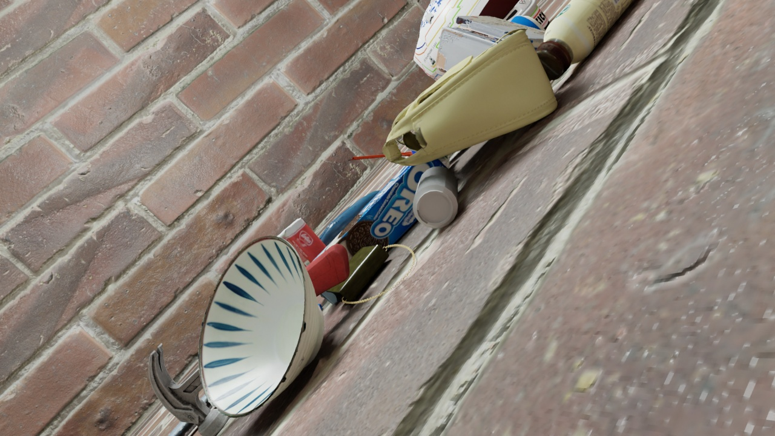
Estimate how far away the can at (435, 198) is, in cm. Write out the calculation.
Edge pixels: (435, 166), (435, 228)
Actual span ≈ 6.5 cm
Span in pixels = 228 − 166 = 62 px
Focal length ≈ 560 px
Depth = focal length × actual span ÷ span in pixels = 560 × 6.5 ÷ 62 = 58.7 cm
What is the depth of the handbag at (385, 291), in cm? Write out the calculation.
Edge pixels: (402, 243), (352, 305)
Actual span ≈ 8.4 cm
Span in pixels = √((402 − 352)² + (305 − 243)²) = 80 px
Depth = focal length × actual span ÷ span in pixels = 560 × 8.4 ÷ 80 = 58.8 cm
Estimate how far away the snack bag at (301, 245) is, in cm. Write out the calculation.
Edge pixels: (288, 225), (316, 256)
Actual span ≈ 6.0 cm
Span in pixels = √((316 − 288)² + (256 − 225)²) = 42 px
Depth = focal length × actual span ÷ span in pixels = 560 × 6.0 ÷ 42 = 80.0 cm
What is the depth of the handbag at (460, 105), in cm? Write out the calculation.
Edge pixels: (382, 150), (544, 69)
Actual span ≈ 20.7 cm
Span in pixels = √((544 − 382)² + (150 − 69)²) = 181 px
Depth = focal length × actual span ÷ span in pixels = 560 × 20.7 ÷ 181 = 64.0 cm
